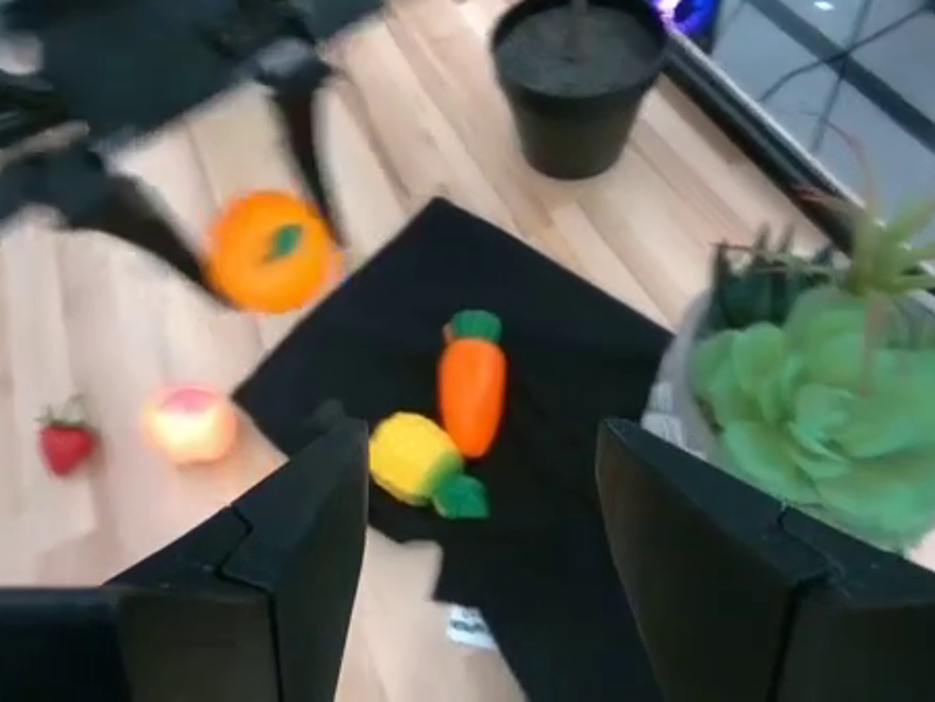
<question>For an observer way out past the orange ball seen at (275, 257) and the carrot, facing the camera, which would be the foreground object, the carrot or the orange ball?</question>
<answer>the carrot</answer>
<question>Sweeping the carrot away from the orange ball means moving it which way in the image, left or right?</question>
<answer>right</answer>
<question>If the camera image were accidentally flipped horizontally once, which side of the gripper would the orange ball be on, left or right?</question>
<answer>right</answer>
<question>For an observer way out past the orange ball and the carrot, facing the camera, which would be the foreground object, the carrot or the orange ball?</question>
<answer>the carrot</answer>
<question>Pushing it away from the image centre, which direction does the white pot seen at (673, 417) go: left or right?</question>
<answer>right</answer>
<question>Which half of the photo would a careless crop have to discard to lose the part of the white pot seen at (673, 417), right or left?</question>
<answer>right</answer>
